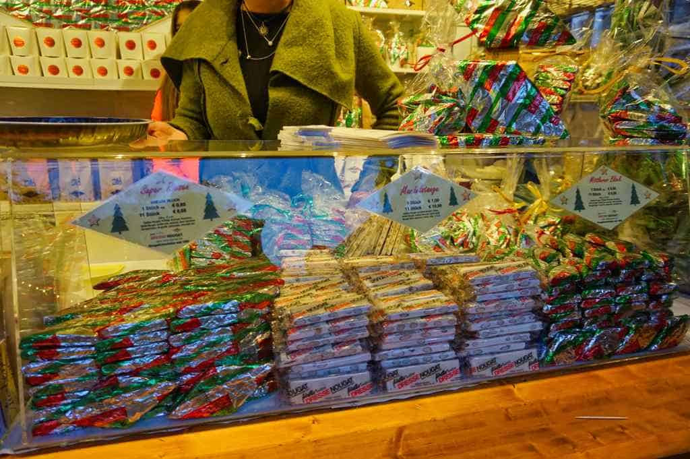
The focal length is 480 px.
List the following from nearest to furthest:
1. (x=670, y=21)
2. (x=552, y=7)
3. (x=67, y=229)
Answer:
(x=67, y=229), (x=670, y=21), (x=552, y=7)

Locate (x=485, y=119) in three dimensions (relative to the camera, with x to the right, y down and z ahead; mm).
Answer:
(388, -303, 1332)

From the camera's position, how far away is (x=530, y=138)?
1226 mm

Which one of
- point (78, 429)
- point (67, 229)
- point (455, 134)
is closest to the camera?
point (78, 429)

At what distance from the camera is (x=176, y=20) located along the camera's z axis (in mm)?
2627

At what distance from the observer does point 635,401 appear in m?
0.86

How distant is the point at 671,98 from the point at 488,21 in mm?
541

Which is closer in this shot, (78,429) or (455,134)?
(78,429)

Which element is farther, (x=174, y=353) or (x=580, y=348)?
(x=580, y=348)

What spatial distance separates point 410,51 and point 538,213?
8.16 feet

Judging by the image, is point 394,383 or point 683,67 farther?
point 683,67

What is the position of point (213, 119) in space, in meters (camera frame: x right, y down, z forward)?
(-0.51, -0.43, 1.87)

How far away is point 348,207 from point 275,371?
508 mm

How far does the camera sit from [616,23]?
5.05ft

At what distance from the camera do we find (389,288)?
2.99 feet

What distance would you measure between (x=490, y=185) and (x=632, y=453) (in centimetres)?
91

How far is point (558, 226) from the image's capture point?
1312 mm

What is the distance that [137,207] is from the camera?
2.64 feet

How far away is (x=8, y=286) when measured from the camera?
30.6 inches

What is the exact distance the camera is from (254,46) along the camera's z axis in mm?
1883

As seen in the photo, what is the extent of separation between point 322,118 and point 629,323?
1306 mm

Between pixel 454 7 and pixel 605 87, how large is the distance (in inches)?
21.0

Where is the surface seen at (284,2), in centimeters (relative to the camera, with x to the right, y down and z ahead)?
(-23, -86, 182)
